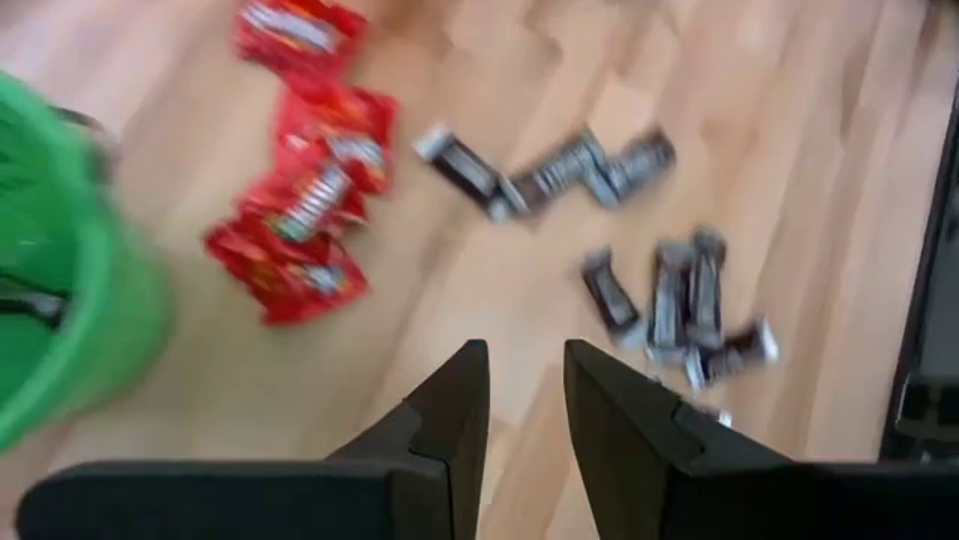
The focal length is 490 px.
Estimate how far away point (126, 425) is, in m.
0.280
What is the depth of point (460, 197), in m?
0.348
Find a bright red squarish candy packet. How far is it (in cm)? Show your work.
Position in the image: (334, 125)
Opposite edges: (278, 119), (390, 147)
Apparent span = sqrt((390 - 278)**2 + (147 - 119)**2) = 115 px
Real span ~ 7.6 cm
Depth = focal length * real span / apparent span = 490 * 7.6 / 115 = 32.4 cm
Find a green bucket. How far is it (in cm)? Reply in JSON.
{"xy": [92, 237], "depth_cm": 17.3}
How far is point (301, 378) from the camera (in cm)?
30.4
